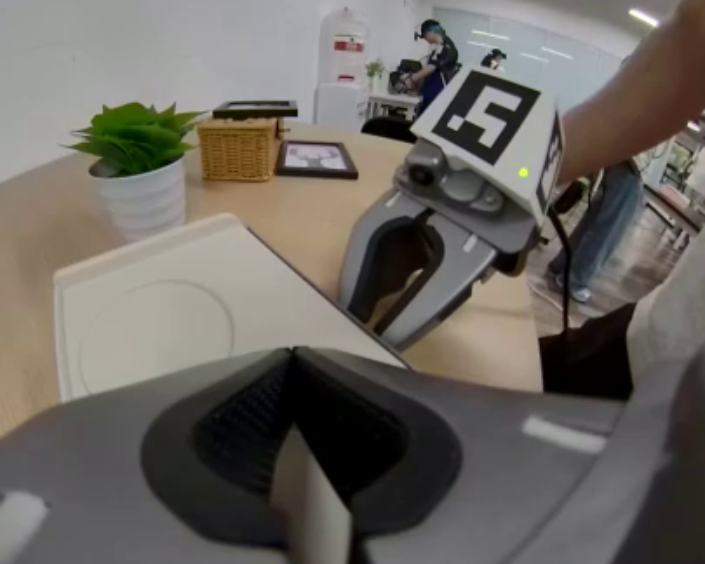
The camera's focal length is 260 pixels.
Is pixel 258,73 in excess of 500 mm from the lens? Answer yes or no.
yes
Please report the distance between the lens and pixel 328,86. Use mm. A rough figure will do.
Approximately 1402 mm.
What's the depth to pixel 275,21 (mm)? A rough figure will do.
Estimated at 833 mm.
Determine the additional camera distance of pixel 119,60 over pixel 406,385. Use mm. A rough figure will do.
Around 283 mm, I think.
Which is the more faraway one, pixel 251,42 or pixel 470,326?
Pixel 251,42 is further away.
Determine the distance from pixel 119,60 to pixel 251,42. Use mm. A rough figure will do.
It comes to 640 mm.
